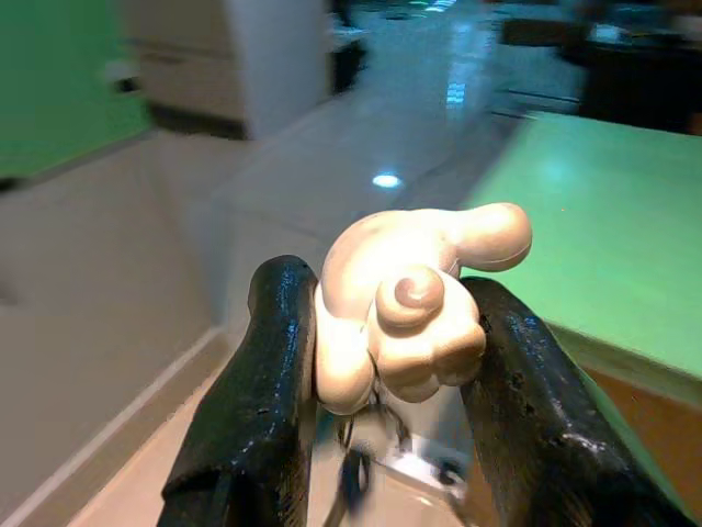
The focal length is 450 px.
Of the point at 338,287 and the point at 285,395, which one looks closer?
the point at 285,395

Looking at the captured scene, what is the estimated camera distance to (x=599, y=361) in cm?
34.4

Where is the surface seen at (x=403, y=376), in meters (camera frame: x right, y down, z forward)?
(0.009, 0.020, 0.077)

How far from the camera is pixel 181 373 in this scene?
3.046 feet

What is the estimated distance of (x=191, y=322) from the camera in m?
0.940

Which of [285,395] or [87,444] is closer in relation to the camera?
[285,395]

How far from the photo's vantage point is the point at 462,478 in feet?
2.550

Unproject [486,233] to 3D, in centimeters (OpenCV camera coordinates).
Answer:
(2.9, -0.6, 9.6)

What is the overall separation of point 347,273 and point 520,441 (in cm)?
4.1

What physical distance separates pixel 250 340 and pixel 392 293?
0.025 meters

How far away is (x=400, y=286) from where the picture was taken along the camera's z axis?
0.253ft

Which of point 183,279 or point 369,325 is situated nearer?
point 369,325

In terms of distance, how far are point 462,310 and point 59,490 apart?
0.936m

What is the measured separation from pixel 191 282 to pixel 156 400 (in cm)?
24.0

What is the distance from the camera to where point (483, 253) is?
97 millimetres

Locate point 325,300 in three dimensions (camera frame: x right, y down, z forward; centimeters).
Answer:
(-0.5, 0.8, 8.7)

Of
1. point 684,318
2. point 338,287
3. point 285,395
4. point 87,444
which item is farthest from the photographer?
point 87,444

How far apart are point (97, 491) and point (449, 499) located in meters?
0.629

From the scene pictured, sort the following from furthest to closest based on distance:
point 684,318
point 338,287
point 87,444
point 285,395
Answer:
point 87,444, point 684,318, point 338,287, point 285,395

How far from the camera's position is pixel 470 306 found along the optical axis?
78 mm

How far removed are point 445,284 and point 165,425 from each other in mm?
970

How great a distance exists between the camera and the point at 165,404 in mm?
912

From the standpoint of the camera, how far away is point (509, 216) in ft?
0.323
